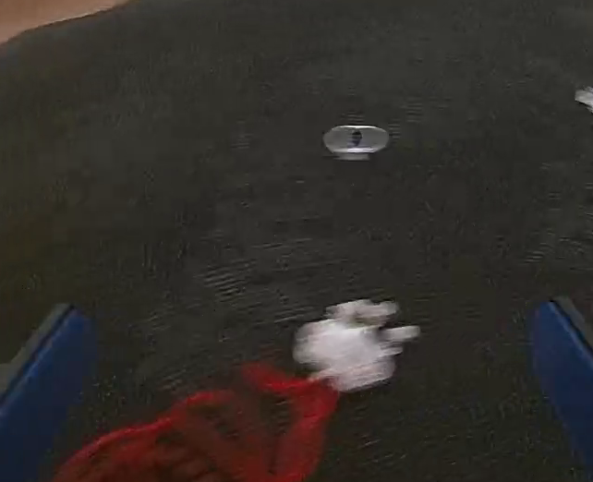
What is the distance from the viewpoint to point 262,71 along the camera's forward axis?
30.0 centimetres

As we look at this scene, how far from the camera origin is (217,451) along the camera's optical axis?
191 millimetres

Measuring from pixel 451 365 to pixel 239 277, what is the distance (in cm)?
9.1

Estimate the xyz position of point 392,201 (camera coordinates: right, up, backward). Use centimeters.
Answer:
(4.1, 1.7, -24.2)

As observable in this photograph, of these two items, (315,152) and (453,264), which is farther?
(315,152)

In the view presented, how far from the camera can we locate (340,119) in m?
0.27

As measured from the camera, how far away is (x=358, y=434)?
19.0cm

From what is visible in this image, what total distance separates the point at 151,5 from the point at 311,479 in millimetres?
315

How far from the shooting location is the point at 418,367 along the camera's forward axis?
20.1 centimetres

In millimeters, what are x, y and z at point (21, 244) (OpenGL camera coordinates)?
(-132, -5, -252)

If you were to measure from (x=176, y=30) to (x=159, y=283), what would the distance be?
7.09 inches

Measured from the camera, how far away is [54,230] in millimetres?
254

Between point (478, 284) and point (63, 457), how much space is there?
0.570 feet

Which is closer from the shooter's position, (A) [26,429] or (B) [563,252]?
(A) [26,429]

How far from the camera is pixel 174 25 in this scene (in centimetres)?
33.7

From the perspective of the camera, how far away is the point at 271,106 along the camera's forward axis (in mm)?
283

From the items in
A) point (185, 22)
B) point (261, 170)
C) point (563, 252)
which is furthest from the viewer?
point (185, 22)
